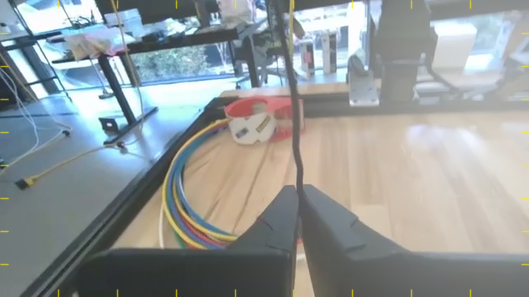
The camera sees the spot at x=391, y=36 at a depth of 39.8 cm.
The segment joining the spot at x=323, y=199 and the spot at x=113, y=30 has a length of 232.5 cm.
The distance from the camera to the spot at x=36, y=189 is 194.9 cm.
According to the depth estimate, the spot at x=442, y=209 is 28.4 cm from the camera.
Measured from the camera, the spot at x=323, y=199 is 8.4 cm away.
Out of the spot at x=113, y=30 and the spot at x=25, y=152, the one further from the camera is the spot at x=25, y=152.
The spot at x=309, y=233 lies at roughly 8.1 cm from the camera.
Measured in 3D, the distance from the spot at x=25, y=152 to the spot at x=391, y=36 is 325.7 cm.
